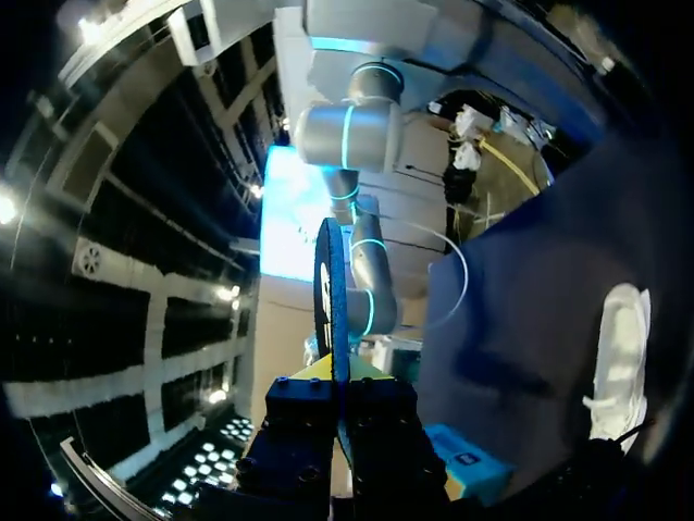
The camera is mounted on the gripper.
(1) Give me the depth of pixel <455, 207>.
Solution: 90.1 inches
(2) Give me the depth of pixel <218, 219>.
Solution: 197.3 inches
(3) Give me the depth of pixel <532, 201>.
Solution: 16.7 inches
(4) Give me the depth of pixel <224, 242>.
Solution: 212.9 inches
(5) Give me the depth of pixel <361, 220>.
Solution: 23.3 inches
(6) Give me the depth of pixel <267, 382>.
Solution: 82.9 inches
